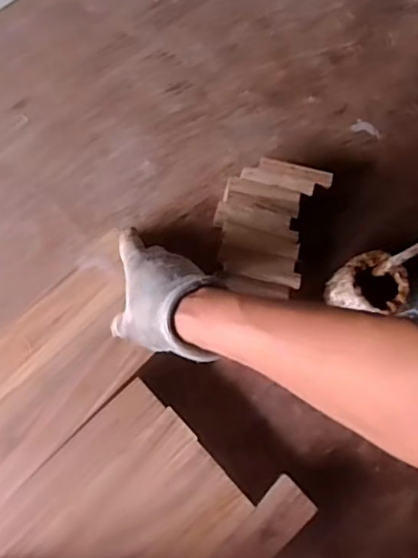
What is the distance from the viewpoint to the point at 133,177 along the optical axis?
2.196 ft

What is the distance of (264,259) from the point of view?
2.062 feet

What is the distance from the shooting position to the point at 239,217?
63.1 centimetres

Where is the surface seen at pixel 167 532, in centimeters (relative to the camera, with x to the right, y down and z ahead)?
(-4.1, 24.3, 56.6)

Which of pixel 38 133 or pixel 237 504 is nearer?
pixel 237 504

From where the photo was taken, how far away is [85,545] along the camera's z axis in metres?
0.563

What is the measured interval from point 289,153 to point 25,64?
33.9 centimetres

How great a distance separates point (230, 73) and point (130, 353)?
36.8 centimetres

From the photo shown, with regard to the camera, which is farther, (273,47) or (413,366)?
(273,47)

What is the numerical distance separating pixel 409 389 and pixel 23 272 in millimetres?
450

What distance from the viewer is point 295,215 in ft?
2.074

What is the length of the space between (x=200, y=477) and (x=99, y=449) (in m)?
0.105

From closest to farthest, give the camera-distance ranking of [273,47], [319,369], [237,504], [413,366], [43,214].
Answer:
[413,366], [319,369], [237,504], [43,214], [273,47]

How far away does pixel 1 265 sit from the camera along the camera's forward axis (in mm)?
640

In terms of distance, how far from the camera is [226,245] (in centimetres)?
63.8

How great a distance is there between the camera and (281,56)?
723 mm

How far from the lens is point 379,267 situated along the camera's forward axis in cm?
57.7

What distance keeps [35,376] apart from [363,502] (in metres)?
0.363

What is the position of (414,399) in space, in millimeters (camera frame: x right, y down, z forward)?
(119, 69, 345)

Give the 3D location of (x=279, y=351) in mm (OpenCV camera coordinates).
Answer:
(48, 50, 405)

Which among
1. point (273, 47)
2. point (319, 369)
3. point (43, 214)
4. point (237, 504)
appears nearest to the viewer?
point (319, 369)

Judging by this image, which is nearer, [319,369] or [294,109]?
[319,369]

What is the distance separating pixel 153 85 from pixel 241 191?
0.621 ft
